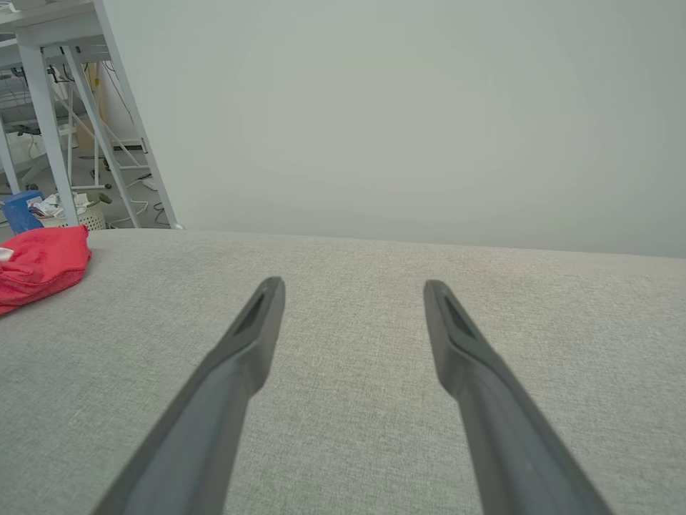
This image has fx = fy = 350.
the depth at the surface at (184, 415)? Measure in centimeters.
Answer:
Approximately 6.5 centimeters.
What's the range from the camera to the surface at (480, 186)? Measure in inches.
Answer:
I'd say 23.1 inches.
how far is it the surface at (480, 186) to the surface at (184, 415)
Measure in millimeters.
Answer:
Around 600 millimeters, point to point.
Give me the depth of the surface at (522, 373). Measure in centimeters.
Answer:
That's 25.0 centimeters.
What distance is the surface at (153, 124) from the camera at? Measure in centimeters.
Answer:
Roughly 74.7 centimeters from the viewpoint.
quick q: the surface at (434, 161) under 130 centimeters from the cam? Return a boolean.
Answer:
True
